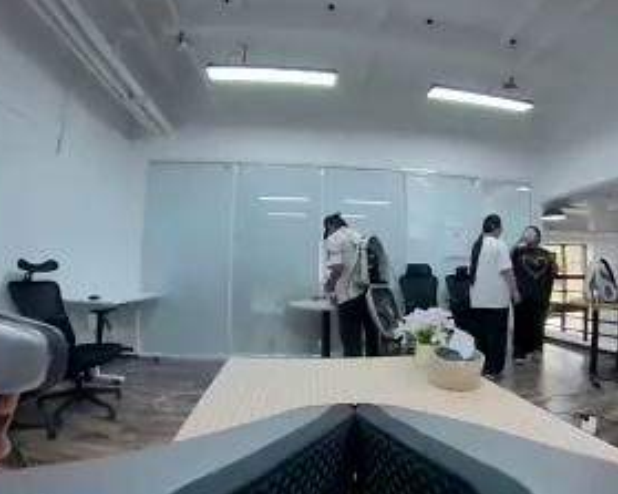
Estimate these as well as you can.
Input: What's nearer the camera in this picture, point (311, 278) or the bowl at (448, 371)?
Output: Looks like the bowl at (448, 371).
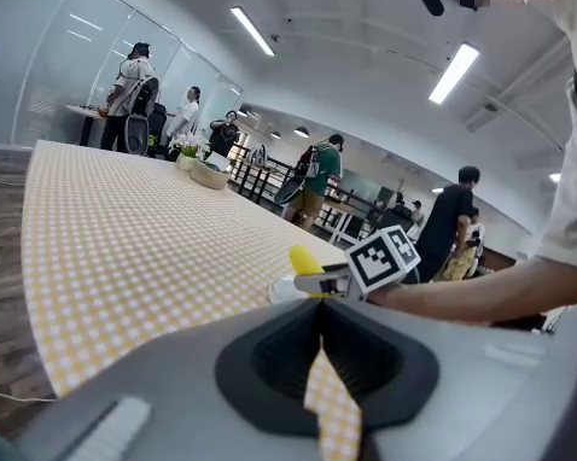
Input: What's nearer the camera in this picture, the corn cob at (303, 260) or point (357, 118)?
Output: Looks like the corn cob at (303, 260).
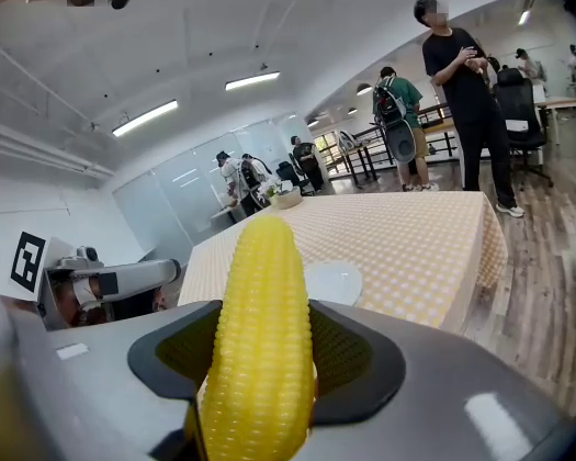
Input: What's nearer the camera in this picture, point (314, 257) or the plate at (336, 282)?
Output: Looks like the plate at (336, 282).
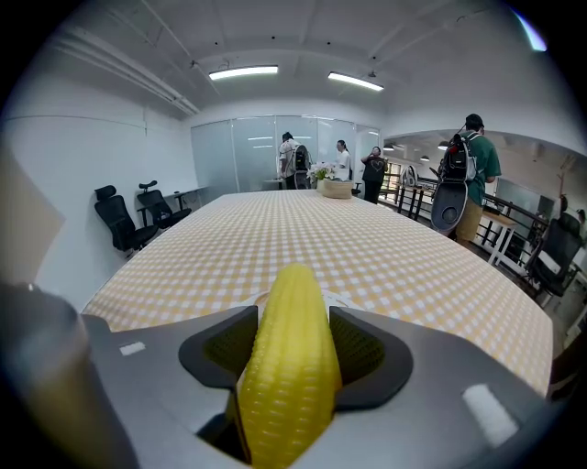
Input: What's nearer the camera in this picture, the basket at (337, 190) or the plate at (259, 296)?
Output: Looks like the plate.
